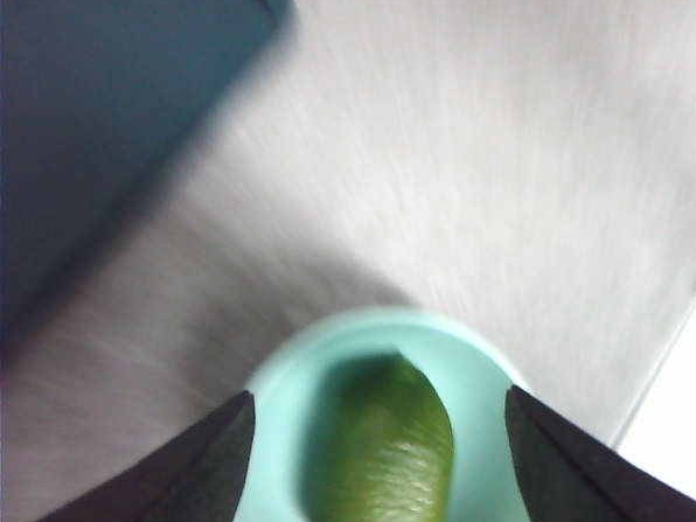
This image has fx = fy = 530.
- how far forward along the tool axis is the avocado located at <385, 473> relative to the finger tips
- The avocado located at <385, 473> is 4.4cm ahead.
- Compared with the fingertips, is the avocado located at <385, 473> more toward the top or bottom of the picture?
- The avocado located at <385, 473> is closer to the bottom edge than the fingertips.
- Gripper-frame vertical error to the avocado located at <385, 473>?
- Go 5.8cm down.
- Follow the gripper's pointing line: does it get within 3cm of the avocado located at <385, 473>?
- no
